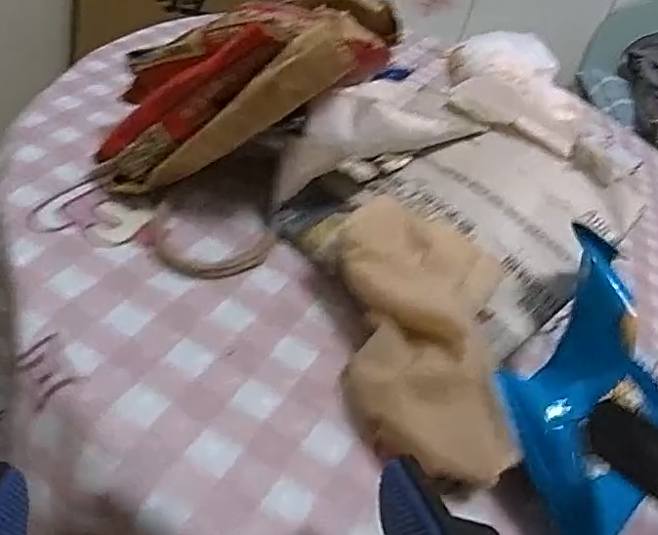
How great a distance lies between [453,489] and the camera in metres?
0.167

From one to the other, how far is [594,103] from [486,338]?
165.6 centimetres

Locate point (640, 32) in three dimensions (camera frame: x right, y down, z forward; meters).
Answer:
(0.984, -0.713, 1.560)

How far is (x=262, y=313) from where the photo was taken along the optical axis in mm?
200

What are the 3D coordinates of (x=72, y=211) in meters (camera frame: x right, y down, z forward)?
(-0.097, -0.023, 0.213)

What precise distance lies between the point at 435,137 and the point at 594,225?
2.84 inches

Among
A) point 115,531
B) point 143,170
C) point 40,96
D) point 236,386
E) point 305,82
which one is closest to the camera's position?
point 115,531

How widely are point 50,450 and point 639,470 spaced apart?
0.165 metres

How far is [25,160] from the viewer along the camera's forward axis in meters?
0.231

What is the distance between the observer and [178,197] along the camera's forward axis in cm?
23.7

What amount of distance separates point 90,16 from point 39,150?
0.996 m

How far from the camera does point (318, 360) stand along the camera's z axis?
0.191 m

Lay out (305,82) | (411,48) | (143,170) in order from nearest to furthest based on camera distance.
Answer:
(305,82) → (143,170) → (411,48)

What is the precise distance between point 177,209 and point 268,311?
0.205ft

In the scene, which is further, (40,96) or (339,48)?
(40,96)

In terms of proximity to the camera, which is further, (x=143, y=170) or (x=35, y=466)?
(x=143, y=170)

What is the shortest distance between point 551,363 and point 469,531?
0.115 meters

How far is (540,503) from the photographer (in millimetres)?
172

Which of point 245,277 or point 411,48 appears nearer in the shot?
point 245,277

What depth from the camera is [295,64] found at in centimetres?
19.1

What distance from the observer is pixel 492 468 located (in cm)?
15.9

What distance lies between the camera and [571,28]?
64.13 inches

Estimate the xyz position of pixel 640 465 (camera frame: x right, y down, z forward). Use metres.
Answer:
(0.085, 0.049, 0.138)
